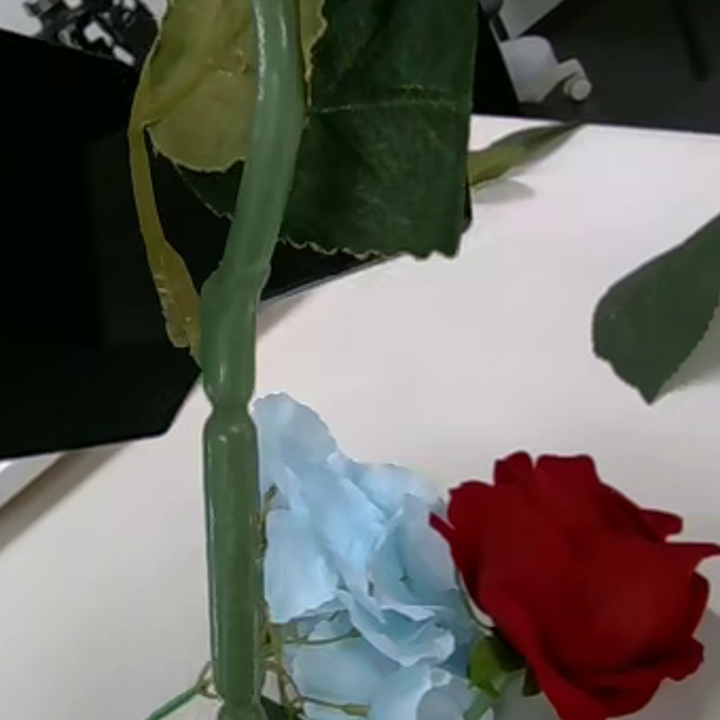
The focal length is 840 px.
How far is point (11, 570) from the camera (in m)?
0.547
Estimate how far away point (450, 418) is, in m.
0.416
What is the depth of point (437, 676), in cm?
25.8
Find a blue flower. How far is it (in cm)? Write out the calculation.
Pixel: (356, 587)
Edges: (274, 623), (459, 589)
Span in the image = √((459 - 274)² + (623 - 589)²) = 188 px
True span ≈ 6.4 cm
Distance from the camera = focal length × true span / span in the image = 840 × 6.4 / 188 = 28.6 cm
